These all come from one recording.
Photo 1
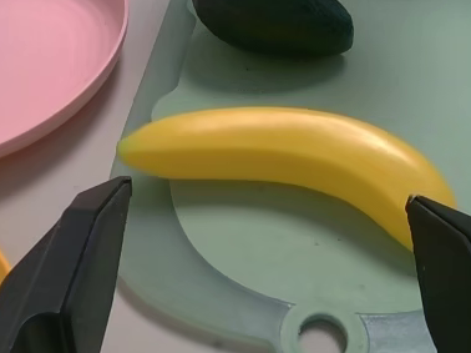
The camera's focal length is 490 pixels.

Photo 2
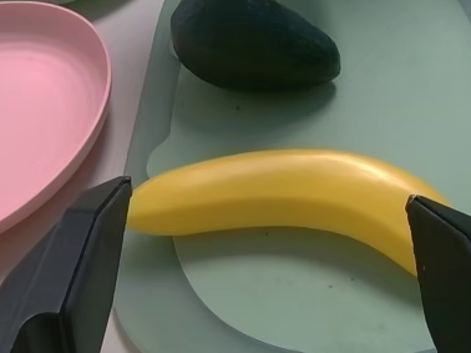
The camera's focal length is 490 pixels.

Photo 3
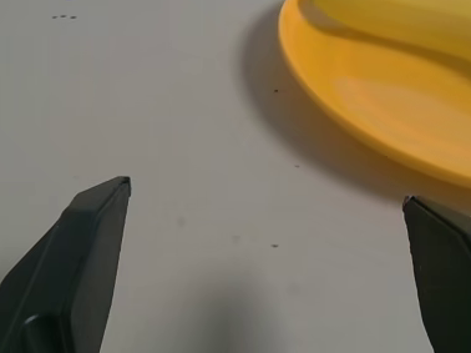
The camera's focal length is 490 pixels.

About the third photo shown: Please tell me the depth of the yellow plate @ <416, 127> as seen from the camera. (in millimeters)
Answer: 213
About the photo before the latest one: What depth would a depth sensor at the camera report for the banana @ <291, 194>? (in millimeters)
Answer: 197
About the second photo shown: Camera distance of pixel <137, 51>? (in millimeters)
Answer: 316
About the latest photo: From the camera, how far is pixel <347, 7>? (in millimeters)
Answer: 248
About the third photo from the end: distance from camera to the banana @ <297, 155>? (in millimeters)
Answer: 202
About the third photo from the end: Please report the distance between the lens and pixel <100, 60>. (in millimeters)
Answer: 278
